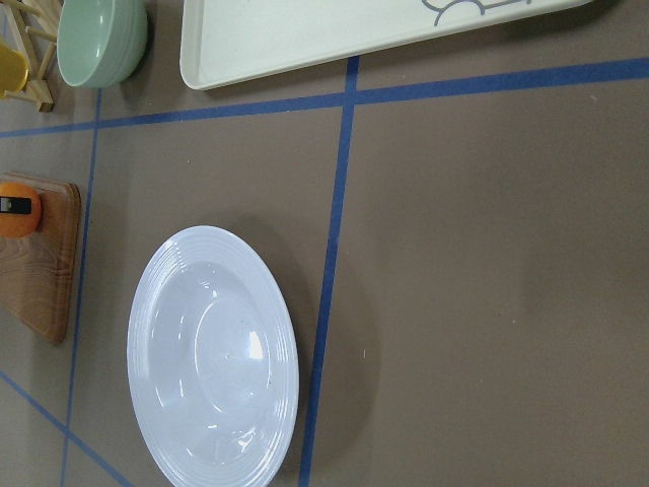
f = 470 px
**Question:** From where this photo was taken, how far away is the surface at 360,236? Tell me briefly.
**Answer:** Close to 0.33 metres.

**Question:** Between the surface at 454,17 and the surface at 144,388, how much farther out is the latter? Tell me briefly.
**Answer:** Around 0.14 metres, I think.

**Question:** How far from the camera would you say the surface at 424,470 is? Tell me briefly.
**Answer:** Close to 0.29 metres.

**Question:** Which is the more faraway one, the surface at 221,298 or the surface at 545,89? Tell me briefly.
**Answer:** the surface at 221,298

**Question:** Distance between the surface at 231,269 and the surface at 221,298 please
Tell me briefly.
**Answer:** Close to 0.05 metres.

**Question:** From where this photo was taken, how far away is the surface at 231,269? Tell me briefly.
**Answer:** The depth is 0.37 metres.

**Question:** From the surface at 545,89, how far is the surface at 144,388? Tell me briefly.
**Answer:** Roughly 0.40 metres in a straight line.

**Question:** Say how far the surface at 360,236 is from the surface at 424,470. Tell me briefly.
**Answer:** Best guess: 0.15 metres.

